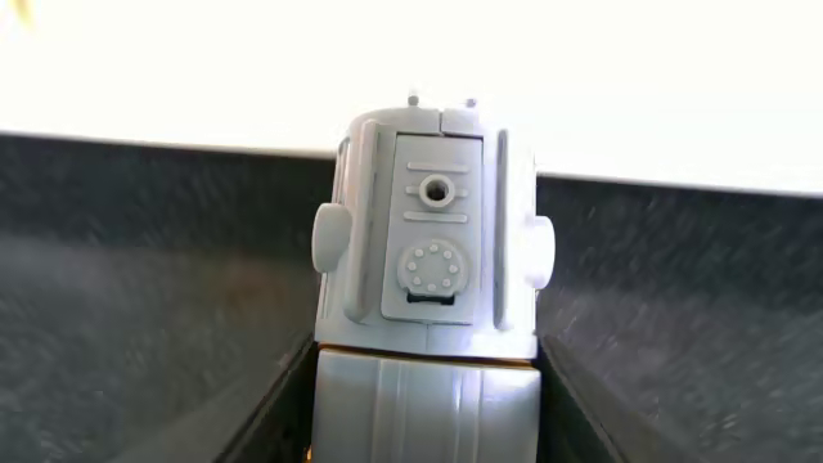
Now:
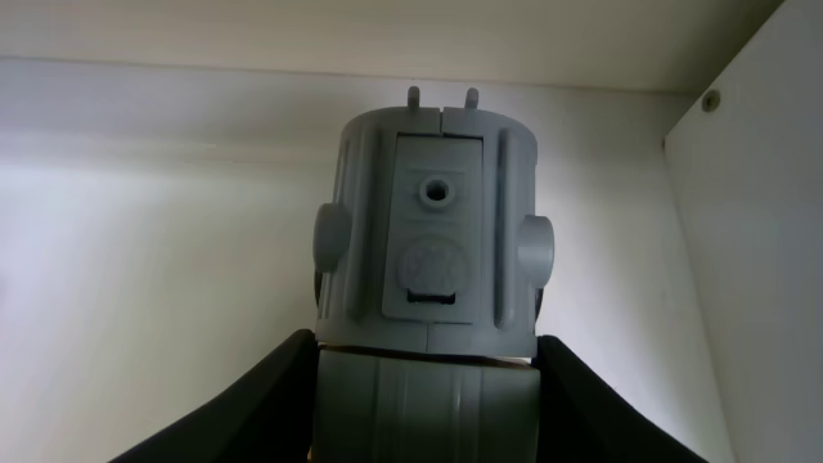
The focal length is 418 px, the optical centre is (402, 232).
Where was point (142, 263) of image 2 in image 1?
out of view
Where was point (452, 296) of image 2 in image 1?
moved
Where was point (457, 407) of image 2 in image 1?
moved
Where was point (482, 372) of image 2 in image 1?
moved
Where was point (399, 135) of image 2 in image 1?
moved
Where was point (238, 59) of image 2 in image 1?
out of view
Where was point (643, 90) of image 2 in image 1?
out of view
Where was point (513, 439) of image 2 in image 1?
on the gripper
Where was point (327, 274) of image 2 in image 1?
on the gripper
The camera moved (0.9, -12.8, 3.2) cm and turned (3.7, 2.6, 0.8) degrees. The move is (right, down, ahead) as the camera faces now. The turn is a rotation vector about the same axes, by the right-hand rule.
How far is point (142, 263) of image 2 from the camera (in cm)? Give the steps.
Match in image 1: out of view, so can't triangulate
Depth: about 15.9 cm
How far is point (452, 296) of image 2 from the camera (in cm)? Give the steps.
Match in image 1: it moved, so can't triangulate
Depth: about 7.7 cm
